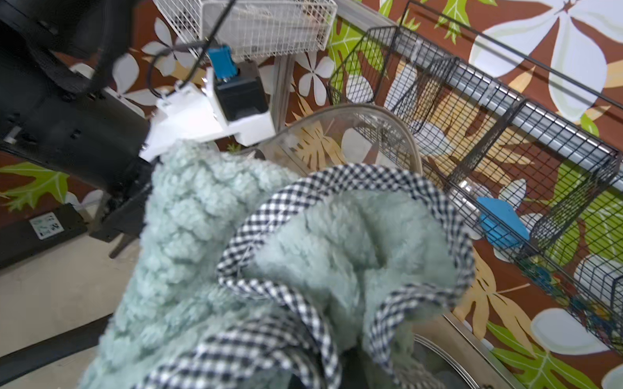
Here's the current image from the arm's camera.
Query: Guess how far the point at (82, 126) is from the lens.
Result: 16.3 centimetres.
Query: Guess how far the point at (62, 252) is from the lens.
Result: 48.2 centimetres.
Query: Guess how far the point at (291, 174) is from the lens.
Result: 9.5 centimetres.
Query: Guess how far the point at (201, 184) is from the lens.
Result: 8.6 centimetres.
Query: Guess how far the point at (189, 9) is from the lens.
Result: 37.7 centimetres.
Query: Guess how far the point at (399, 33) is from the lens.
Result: 42.4 centimetres.
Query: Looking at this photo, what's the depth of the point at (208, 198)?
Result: 8.0 centimetres.
